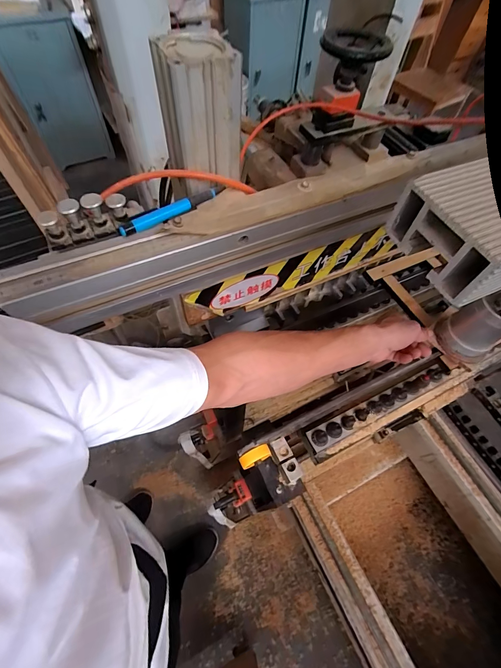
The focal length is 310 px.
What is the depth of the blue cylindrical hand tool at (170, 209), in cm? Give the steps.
Edges: (118, 229), (221, 191)
Physical size across the view ≈ 11.9 cm
Size in pixels = √((221 - 118)² + (229 - 191)²) = 110 px
Distance = focal length × physical size / size in pixels = 310 × 11.9 / 110 = 33.5 cm
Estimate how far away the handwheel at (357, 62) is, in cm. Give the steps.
Edges: (320, 45), (393, 45)
Physical size across the view ≈ 13.0 cm
Size in pixels = 393 - 320 = 73 px
Distance = focal length × physical size / size in pixels = 310 × 13.0 / 73 = 55.2 cm
